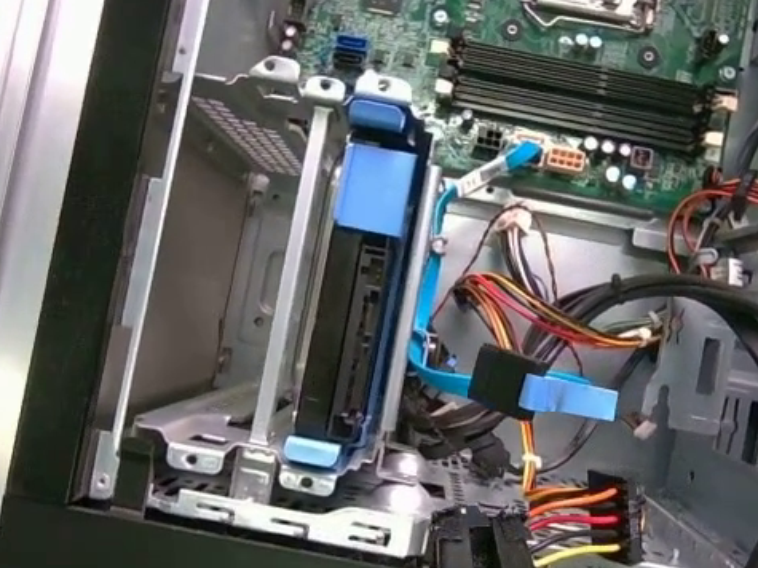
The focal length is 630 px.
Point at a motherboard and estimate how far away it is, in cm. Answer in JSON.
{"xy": [580, 34], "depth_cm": 34.2}
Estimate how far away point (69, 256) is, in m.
0.181
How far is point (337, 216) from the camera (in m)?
0.196
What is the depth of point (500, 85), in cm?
33.5
